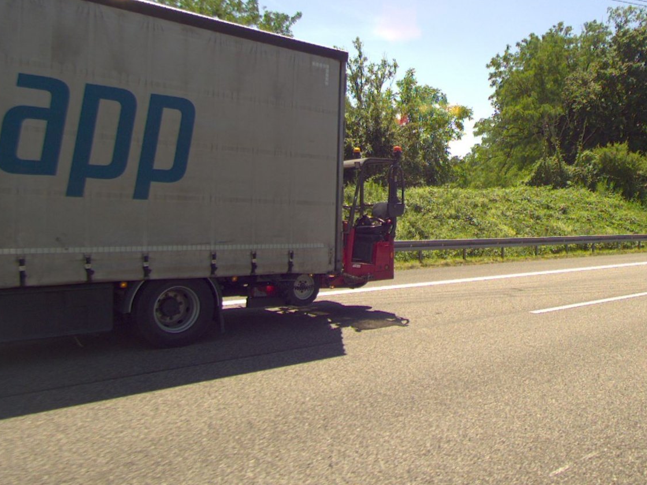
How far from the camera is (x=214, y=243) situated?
6.92 metres

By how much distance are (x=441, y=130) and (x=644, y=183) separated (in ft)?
54.1

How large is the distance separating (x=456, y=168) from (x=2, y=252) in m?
31.3

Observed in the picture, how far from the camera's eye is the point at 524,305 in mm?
9268

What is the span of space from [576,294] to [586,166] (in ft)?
104

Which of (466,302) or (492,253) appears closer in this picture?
(466,302)

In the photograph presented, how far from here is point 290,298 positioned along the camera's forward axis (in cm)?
822

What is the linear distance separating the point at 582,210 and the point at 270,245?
2598cm

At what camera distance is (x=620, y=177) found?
3635 centimetres

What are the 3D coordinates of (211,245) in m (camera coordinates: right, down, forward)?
(-1.28, 0.03, 6.89)

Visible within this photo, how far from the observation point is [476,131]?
45739 millimetres

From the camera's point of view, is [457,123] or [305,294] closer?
[305,294]

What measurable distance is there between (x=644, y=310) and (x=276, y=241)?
5.76m

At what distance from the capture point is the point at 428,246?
1722 centimetres

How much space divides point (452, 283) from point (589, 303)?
3.52m

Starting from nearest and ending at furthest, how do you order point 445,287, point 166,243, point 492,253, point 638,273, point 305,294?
point 166,243, point 305,294, point 445,287, point 638,273, point 492,253

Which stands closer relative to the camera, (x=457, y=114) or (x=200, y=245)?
(x=200, y=245)

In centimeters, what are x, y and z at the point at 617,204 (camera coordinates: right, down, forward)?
(1772, -219, 3251)

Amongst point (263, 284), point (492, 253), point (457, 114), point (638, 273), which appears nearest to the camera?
point (263, 284)

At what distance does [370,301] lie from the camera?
9981mm

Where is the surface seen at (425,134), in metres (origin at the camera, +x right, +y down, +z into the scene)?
(6.43, -6.54, 35.31)

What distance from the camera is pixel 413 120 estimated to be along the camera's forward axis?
90.6ft

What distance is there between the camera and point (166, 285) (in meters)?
6.98
